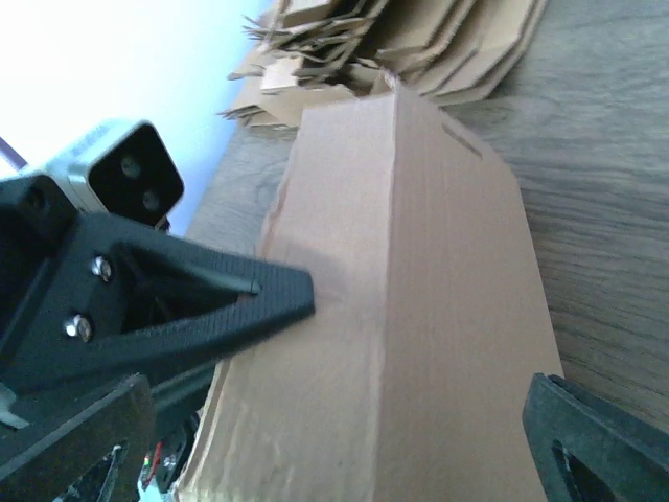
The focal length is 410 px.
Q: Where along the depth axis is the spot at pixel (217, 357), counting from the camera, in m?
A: 0.113m
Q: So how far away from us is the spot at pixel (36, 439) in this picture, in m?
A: 0.062m
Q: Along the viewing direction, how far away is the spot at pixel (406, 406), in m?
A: 0.105m
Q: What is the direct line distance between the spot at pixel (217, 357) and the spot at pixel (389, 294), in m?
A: 0.052m
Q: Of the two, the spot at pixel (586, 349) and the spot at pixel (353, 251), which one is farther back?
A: the spot at pixel (586, 349)
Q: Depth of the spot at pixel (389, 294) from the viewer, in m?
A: 0.121m
